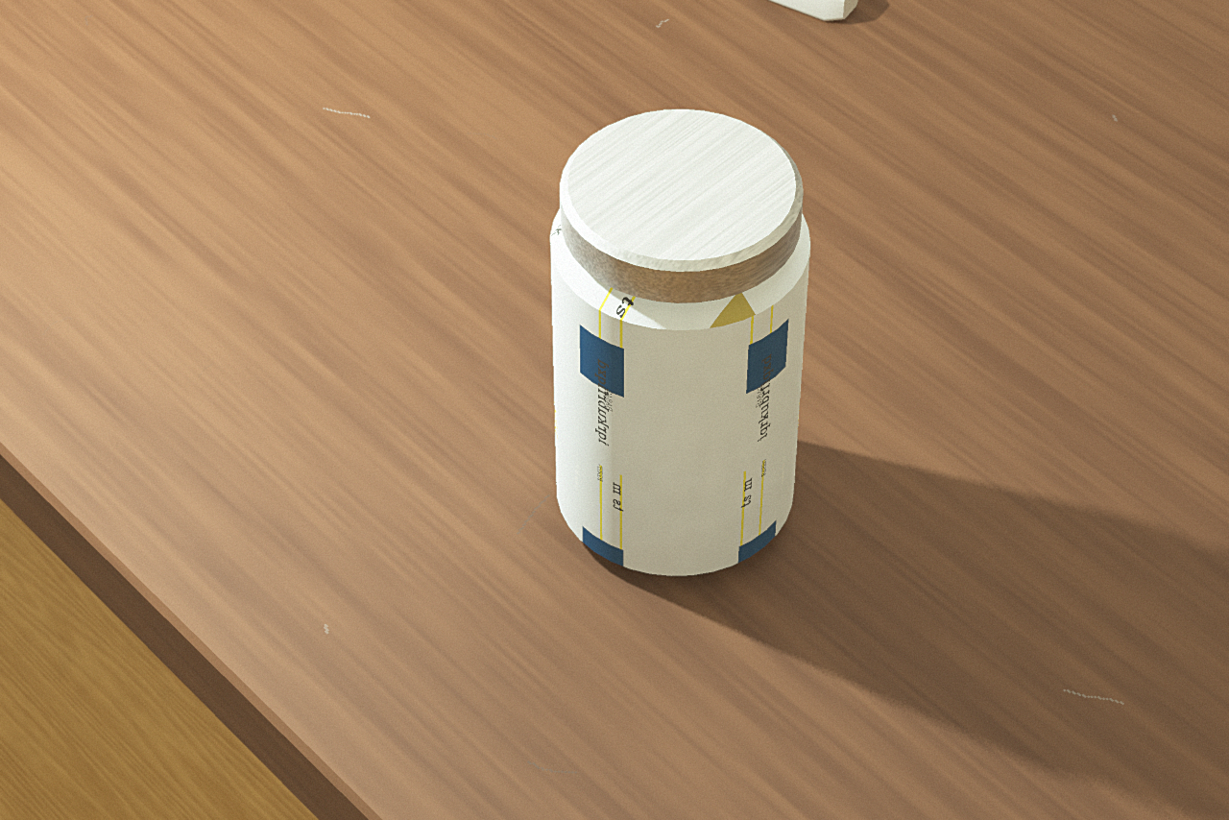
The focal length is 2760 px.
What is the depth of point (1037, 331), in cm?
85.2
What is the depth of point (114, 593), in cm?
80.0
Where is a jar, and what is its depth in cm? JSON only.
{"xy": [678, 340], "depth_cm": 70.8}
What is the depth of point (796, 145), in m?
0.913
